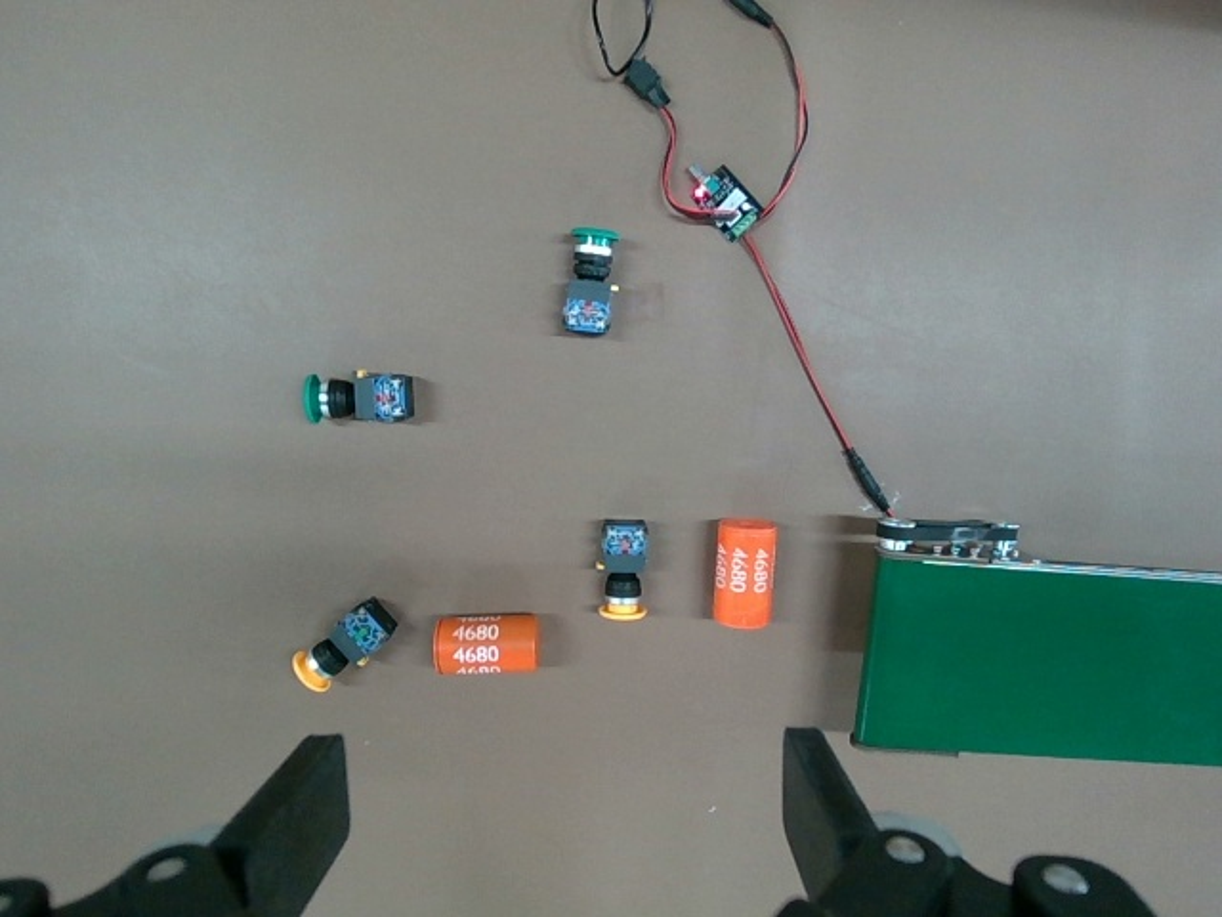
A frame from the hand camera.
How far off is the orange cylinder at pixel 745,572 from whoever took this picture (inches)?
I'd say 22.6 in.
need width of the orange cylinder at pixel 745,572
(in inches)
About 1.7 in, judging by the image.
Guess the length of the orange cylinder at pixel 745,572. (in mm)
Roughly 84 mm.
